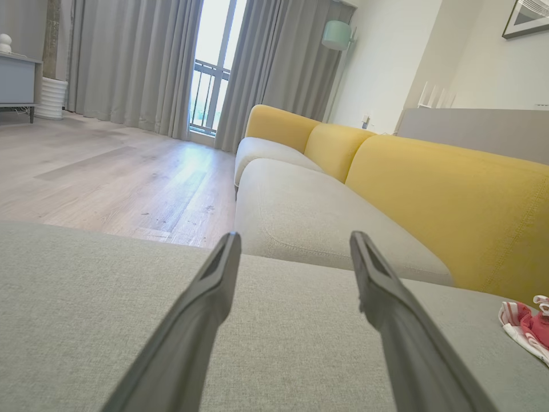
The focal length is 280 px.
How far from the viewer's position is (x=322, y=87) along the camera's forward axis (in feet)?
11.777

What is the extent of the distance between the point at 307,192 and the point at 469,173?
523 mm

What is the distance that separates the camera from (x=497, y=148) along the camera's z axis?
1080 millimetres

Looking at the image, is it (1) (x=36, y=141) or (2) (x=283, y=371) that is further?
(1) (x=36, y=141)

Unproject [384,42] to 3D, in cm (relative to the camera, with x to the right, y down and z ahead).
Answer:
(94.3, -141.6, 237.9)

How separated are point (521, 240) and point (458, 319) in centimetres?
43.6

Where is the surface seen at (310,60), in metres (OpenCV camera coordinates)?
(0.451, -1.792, 3.485)

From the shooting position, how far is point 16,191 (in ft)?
4.002

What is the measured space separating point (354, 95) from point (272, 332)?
2.887m

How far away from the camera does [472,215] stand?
0.765 m

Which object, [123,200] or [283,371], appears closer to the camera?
[283,371]

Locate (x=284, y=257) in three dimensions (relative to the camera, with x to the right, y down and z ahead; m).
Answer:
(0.022, 0.113, 0.615)

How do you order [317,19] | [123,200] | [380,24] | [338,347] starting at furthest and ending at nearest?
[317,19]
[380,24]
[123,200]
[338,347]

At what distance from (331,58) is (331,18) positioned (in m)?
0.444

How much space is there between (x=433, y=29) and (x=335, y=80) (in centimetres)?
191.5

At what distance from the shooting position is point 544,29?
4.060 ft

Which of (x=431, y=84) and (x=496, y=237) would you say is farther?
(x=431, y=84)

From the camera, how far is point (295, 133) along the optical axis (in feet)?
9.220

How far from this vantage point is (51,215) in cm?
112.2

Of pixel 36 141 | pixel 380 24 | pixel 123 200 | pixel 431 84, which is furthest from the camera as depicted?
pixel 380 24

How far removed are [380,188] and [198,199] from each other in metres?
1.051

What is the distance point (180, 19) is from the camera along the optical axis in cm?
324.9

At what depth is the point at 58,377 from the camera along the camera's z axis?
189mm
